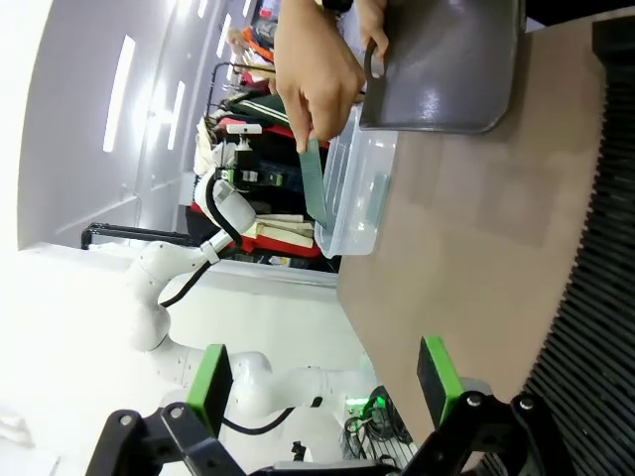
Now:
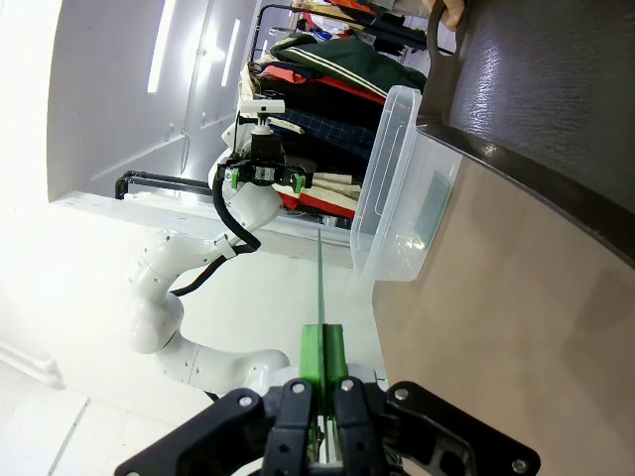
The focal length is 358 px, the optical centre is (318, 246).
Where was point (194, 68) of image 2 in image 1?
[145, 130]
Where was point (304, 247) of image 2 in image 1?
[263, 285]
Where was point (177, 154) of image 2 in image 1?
[130, 214]
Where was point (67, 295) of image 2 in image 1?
[36, 346]
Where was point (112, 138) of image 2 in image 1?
[73, 194]
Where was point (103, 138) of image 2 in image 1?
[66, 193]
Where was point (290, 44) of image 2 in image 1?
[242, 98]
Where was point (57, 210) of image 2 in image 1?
[25, 258]
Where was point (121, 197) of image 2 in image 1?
[86, 248]
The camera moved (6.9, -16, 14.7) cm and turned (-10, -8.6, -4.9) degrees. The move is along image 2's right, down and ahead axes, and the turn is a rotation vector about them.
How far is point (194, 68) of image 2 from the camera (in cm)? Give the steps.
Match in image 1: (145, 130)
Lens distortion: too large to triangulate
Depth by eye ~ 367.9 cm
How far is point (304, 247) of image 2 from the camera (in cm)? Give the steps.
Match in image 1: (263, 285)
Lens distortion: small
Corrected for the turn = (263, 285) rotated by (10, 8.6, 4.9) degrees = (317, 220)
Disparity in y = 220 - 247 = -27 px
Pixels from centre = 220 - 246 = -26 px
Depth = (focal length * move down - pixels from centre * move ahead) / disparity = (358 * (-16) - (-26) * 14.7) / (-27) = (-5728 - (-382.2)) / (-27) = -5345.8 / (-27) = 198.0 cm
